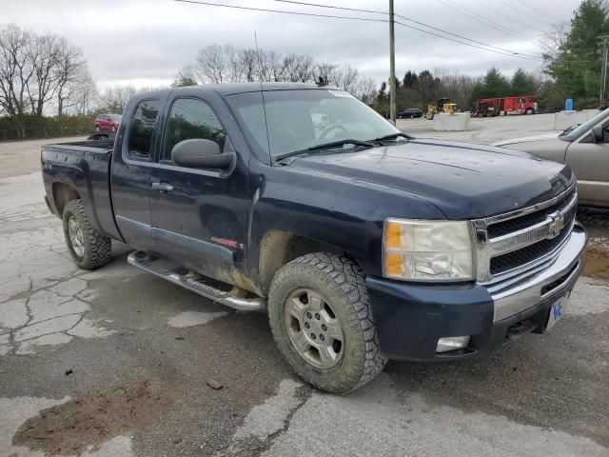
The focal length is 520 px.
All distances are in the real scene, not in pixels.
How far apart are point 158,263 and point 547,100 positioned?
67.4 metres

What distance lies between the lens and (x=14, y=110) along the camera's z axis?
5638cm

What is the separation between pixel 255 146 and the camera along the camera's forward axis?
3.41 m

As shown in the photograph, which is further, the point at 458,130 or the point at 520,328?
the point at 458,130

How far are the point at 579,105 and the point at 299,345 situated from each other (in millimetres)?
61031

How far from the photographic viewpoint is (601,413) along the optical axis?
278cm

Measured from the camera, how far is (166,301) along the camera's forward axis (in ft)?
15.6

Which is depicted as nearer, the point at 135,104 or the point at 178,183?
the point at 178,183

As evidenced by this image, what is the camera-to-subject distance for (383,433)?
271 cm

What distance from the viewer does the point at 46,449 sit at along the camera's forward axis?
2711mm

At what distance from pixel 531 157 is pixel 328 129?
1.46 meters

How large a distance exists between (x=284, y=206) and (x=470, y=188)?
1.05 m

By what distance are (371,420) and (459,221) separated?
3.91 ft

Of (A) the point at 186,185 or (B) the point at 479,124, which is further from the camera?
(B) the point at 479,124

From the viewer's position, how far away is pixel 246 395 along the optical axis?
312 centimetres

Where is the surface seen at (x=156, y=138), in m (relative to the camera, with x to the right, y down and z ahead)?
(-1.22, -0.74, 4.25)

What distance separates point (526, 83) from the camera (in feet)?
251

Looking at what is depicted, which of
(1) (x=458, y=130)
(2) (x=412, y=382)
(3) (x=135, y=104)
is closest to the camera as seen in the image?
(2) (x=412, y=382)

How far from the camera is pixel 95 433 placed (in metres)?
2.81

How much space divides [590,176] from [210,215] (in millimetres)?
4574

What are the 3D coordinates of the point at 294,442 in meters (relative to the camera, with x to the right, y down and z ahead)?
(-0.05, 1.11, 2.67)

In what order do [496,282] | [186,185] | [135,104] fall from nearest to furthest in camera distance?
[496,282], [186,185], [135,104]

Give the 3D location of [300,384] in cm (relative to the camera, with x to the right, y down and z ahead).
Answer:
(-3, 97, 323)
